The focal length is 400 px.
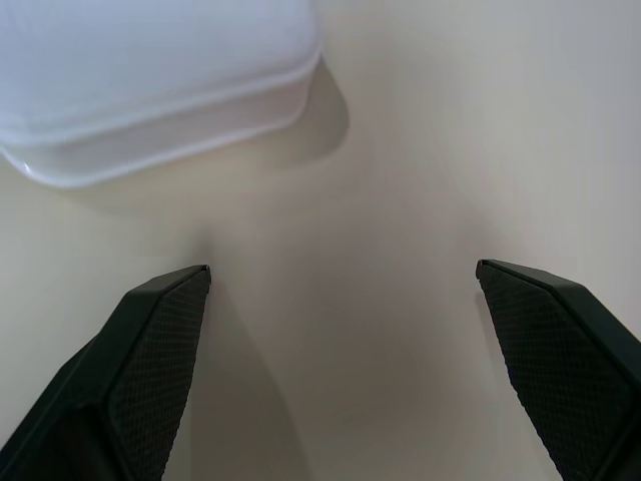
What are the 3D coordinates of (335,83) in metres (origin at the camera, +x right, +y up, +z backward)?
(0.006, 0.051, -0.128)

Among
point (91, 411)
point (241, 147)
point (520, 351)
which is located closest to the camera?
point (91, 411)

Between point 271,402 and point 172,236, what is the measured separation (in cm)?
4.9

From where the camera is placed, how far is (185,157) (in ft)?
0.354

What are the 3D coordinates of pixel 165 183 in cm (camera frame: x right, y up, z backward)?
(-4.0, 1.5, -10.6)

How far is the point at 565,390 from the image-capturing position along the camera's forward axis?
0.222ft

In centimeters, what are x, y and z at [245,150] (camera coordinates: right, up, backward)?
(-2.0, 2.6, -11.4)

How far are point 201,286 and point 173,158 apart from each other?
39mm

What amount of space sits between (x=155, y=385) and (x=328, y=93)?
9.8 centimetres

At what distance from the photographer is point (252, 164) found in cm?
11.4

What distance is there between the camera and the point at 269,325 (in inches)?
3.96

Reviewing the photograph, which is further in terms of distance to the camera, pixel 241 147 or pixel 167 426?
pixel 241 147

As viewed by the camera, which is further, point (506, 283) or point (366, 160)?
point (366, 160)

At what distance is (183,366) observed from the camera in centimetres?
8.1

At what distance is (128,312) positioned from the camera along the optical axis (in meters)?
0.067

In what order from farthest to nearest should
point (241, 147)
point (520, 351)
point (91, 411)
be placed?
point (241, 147) → point (520, 351) → point (91, 411)

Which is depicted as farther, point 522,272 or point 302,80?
point 302,80

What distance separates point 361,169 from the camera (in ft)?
0.400

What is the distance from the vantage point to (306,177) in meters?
0.118

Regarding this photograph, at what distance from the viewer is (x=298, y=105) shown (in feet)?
0.401

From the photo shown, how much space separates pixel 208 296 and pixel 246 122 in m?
0.051

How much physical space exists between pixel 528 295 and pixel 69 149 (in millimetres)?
111
